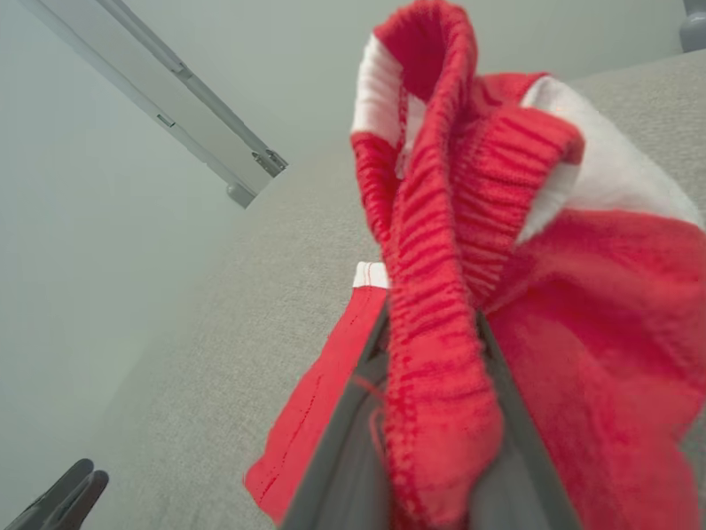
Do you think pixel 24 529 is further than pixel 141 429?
No

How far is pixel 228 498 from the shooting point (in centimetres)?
27.8

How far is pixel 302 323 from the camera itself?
0.330 m

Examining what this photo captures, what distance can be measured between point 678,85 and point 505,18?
0.397 metres

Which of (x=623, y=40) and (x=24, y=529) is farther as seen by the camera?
(x=623, y=40)

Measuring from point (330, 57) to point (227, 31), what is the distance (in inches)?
9.50

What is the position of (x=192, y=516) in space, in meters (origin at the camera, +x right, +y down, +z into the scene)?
(-0.101, 0.160, 0.293)

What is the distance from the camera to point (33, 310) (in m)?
0.732

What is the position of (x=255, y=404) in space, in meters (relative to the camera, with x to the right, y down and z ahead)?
(-0.065, 0.095, 0.311)

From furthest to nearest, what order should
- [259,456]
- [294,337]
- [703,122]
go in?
[294,337] → [259,456] → [703,122]

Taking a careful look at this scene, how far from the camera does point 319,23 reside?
0.765 m

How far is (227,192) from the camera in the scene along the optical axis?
1136 millimetres

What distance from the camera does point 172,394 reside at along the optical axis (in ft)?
1.317

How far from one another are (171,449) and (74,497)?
0.105 metres

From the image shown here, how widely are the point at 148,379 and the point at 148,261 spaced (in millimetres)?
516

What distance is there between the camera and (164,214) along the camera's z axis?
3.307 ft

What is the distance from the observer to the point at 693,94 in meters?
0.233

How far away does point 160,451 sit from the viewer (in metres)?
0.362

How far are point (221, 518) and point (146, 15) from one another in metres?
1.052

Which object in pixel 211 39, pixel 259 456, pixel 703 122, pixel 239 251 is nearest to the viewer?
pixel 703 122

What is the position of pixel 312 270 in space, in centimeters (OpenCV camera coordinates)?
(-3.2, 0.5, 37.0)

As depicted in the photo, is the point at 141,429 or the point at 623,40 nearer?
the point at 141,429

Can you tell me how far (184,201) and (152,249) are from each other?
0.519 ft
